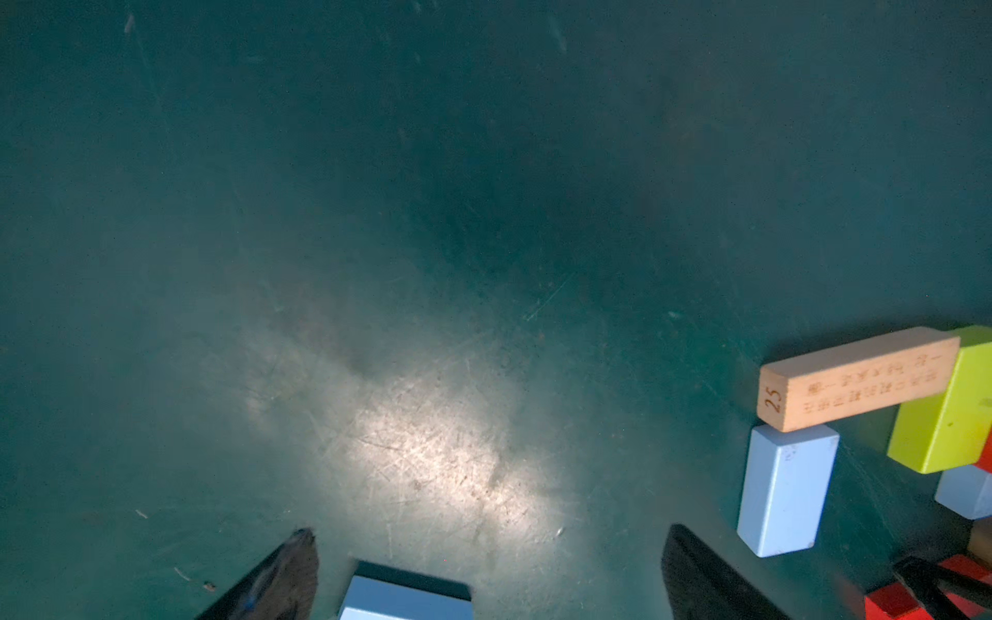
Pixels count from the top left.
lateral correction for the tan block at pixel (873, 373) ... right
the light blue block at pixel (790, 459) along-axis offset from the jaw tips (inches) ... 2
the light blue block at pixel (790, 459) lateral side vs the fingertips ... right
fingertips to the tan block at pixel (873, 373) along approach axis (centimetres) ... 5
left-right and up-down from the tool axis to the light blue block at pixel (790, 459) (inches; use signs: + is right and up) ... [5, -1]
